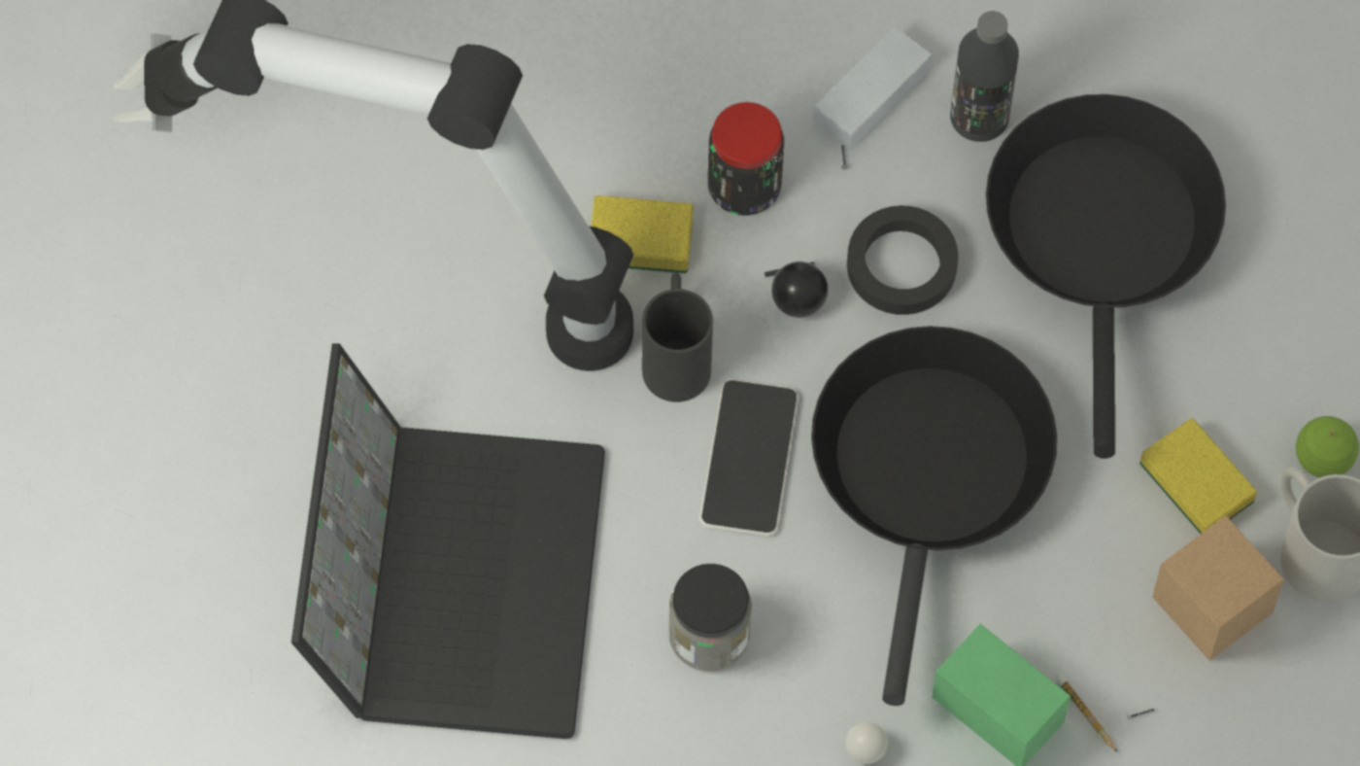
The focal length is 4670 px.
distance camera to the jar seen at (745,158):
4.6 meters.
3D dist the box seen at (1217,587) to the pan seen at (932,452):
0.3 meters.
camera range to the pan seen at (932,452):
4.6 meters.
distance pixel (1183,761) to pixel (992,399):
0.4 meters.
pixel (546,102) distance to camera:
4.7 meters.
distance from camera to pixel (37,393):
4.6 meters.
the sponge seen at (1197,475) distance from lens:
4.5 meters.
